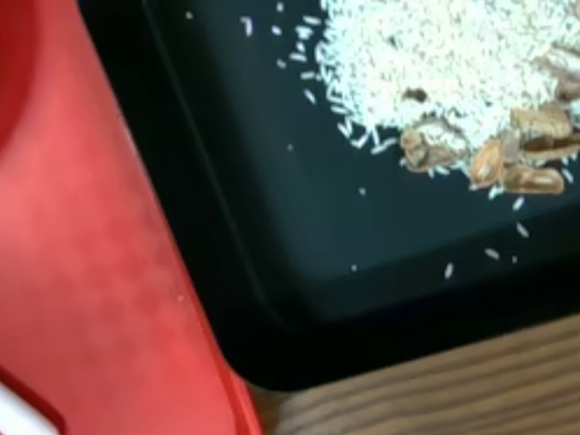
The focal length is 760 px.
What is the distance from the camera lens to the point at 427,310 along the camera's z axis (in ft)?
1.024

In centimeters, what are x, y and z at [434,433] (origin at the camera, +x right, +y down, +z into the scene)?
(6.5, 9.6, 33.3)

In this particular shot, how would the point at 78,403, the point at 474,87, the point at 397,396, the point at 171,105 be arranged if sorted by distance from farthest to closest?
the point at 78,403 → the point at 397,396 → the point at 171,105 → the point at 474,87

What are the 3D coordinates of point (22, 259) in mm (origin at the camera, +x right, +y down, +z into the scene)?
(-118, 18, 345)

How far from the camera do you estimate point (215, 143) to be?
31.4 cm

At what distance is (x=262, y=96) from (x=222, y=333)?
3.79 inches

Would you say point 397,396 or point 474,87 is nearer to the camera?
point 474,87

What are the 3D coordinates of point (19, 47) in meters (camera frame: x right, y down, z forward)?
(-0.111, -0.071, 0.320)

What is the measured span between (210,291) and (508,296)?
4.71 inches

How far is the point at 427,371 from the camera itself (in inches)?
12.81

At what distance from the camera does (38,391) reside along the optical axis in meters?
0.362

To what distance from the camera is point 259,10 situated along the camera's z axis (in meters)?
0.297

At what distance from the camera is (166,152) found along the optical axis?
298 millimetres

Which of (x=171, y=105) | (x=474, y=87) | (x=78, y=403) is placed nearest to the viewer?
(x=474, y=87)

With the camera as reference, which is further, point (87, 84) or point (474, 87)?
point (87, 84)

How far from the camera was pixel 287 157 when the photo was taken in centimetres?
31.0

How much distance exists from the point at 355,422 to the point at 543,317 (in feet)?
0.339

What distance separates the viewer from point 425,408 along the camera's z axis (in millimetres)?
330

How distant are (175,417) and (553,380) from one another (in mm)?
169

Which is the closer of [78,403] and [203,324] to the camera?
[203,324]

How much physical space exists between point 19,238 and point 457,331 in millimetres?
194

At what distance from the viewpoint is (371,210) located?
1.017ft
